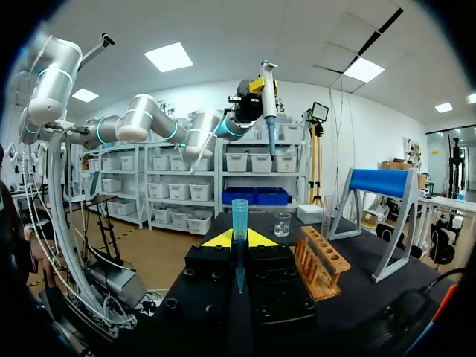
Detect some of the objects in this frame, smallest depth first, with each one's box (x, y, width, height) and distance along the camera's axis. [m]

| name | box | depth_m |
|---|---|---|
| wooden test tube rack | [295, 226, 55, 74] | 0.312 |
| white box | [249, 154, 23, 19] | 1.929 |
| white box | [276, 154, 22, 19] | 1.933 |
| blue plastic bin | [256, 187, 33, 18] | 1.939 |
| white plastic bin | [187, 210, 26, 25] | 1.940 |
| white plastic bin | [280, 123, 23, 20] | 1.967 |
| white box | [225, 153, 23, 19] | 1.973 |
| blue plastic bin | [222, 187, 33, 18] | 2.016 |
| white metal shelf | [148, 198, 67, 9] | 2.066 |
| white box | [149, 183, 21, 16] | 2.074 |
| white box | [170, 211, 20, 17] | 2.079 |
| white box | [168, 184, 22, 16] | 2.092 |
| white box | [190, 183, 23, 19] | 2.094 |
| white box | [170, 155, 20, 16] | 2.139 |
| white box | [152, 155, 18, 16] | 2.140 |
| white box | [153, 208, 19, 16] | 2.151 |
| white box | [102, 158, 19, 12] | 2.164 |
| white box | [102, 178, 20, 15] | 2.173 |
| white box | [116, 200, 20, 16] | 2.231 |

